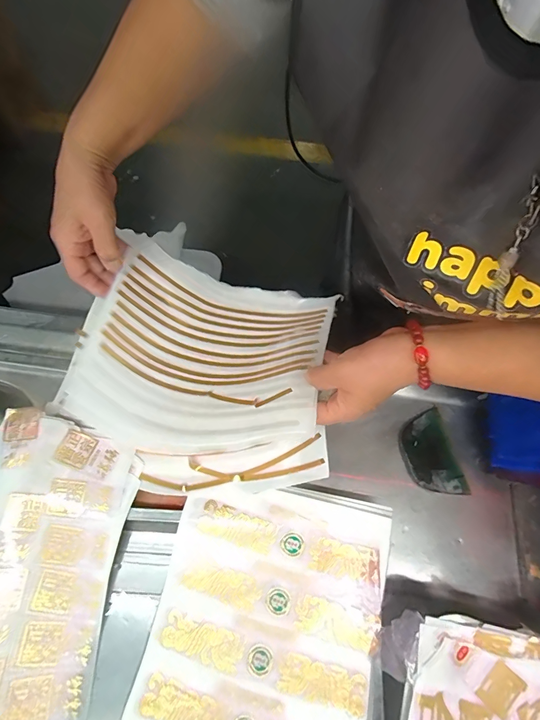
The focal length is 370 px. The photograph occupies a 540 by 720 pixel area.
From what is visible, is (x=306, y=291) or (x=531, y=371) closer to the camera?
(x=531, y=371)

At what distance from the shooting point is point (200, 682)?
306mm

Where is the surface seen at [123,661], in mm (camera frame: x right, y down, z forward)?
(-126, 259, 316)

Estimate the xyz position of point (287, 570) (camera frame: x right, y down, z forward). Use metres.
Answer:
(0.016, 0.188, 0.327)

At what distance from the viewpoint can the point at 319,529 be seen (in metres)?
0.334

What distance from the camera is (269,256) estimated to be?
1199 millimetres

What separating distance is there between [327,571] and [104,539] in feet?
0.668

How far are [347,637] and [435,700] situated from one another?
0.071 m

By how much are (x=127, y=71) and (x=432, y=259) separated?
32.0 cm

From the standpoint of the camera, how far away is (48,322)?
0.440m

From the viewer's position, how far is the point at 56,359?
421mm

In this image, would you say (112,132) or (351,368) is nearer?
(351,368)

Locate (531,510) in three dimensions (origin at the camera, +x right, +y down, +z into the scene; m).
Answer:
(0.259, 0.149, 0.362)

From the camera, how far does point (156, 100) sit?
34.7 centimetres

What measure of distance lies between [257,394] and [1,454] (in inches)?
9.99

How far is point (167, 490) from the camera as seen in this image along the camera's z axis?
1.143 ft

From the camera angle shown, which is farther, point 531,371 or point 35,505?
point 35,505

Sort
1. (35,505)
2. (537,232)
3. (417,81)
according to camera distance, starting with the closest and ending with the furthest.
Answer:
(417,81) < (537,232) < (35,505)

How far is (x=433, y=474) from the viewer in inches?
14.73

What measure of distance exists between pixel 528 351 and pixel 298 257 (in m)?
1.002

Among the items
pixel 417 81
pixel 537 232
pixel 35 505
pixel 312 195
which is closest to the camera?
pixel 417 81

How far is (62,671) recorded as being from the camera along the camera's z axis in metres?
0.310

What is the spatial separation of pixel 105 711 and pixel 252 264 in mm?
1091
